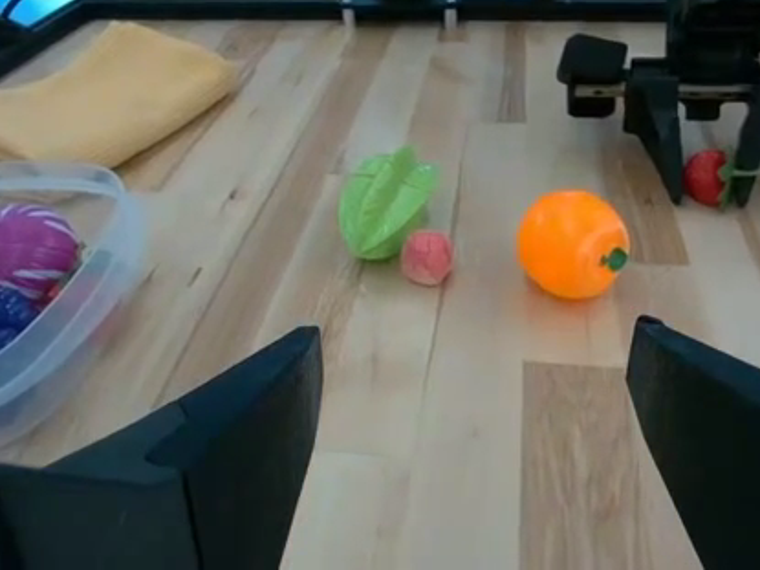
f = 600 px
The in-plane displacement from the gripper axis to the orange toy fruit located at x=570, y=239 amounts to 6.4 centimetres right and 3.9 centimetres down.
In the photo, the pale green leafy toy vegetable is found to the left of the gripper.
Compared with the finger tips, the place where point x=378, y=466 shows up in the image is lower.
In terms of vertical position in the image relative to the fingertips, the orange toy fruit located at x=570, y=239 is further up.
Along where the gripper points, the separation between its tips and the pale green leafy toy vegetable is 23.3 centimetres.
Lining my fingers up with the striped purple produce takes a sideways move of 20.6 centimetres left.
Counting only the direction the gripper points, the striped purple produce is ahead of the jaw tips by 17.3 centimetres.
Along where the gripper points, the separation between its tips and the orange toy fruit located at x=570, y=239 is 17.6 centimetres.
